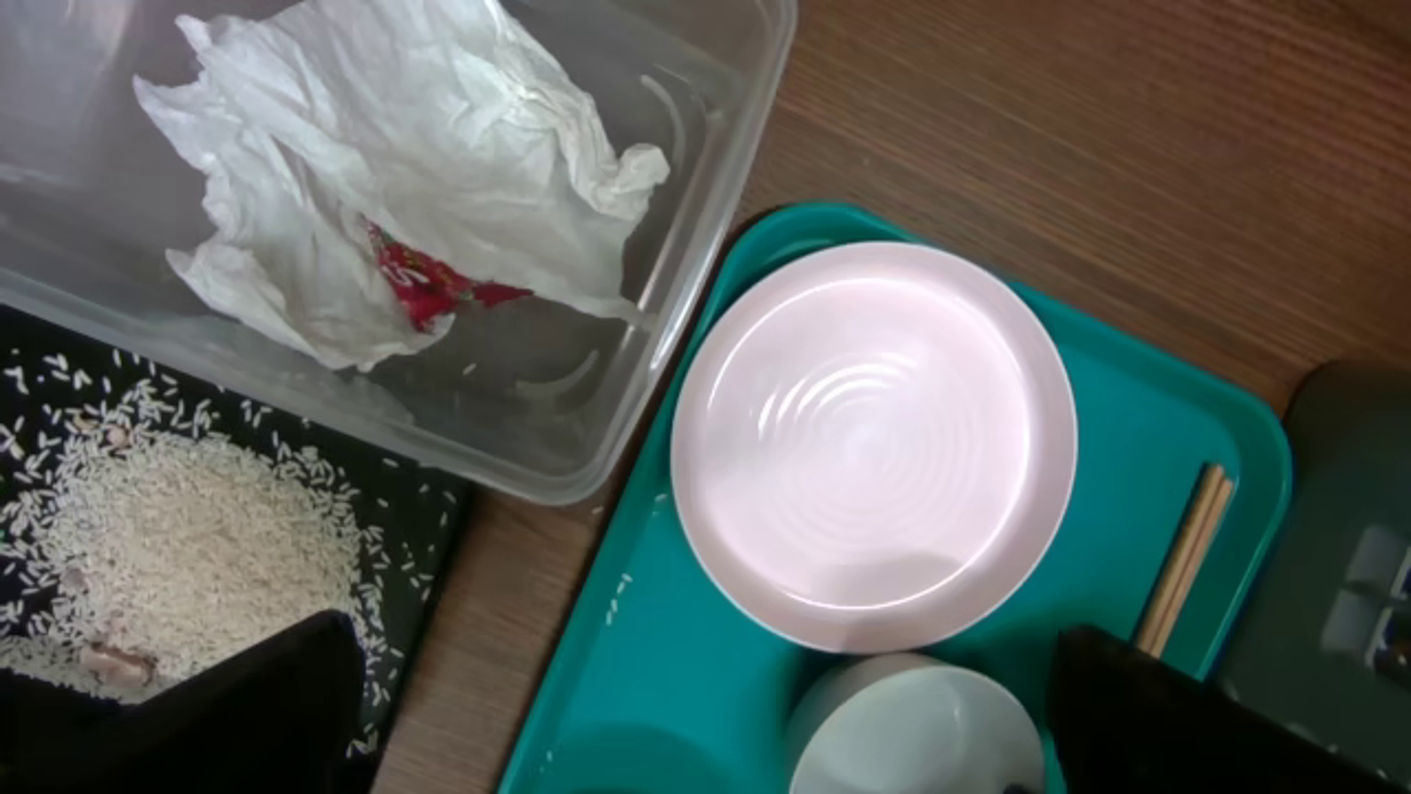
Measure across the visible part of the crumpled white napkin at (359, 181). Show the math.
Physical span ≈ 18.1 cm
Opposite edges: (203, 202), (649, 145)
Span in the image = √((649 - 203)² + (202 - 145)²) = 450 px
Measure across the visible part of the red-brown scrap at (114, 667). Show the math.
Physical span ≈ 3.0 cm
Opposite edges: (79, 654), (147, 679)
Span in the image = √((147 - 79)² + (679 - 654)²) = 72 px
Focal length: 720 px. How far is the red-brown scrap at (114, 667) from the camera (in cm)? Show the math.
Distance from the camera = focal length · physical span / span in the image = 720 · 3.0 / 72 = 30.0 cm
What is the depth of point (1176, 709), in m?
0.07
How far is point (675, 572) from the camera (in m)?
0.34
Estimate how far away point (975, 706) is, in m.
0.34
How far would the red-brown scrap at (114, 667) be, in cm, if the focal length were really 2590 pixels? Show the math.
Distance from the camera = focal length · physical span / span in the image = 2590 · 3.0 / 72 = 107.9 cm
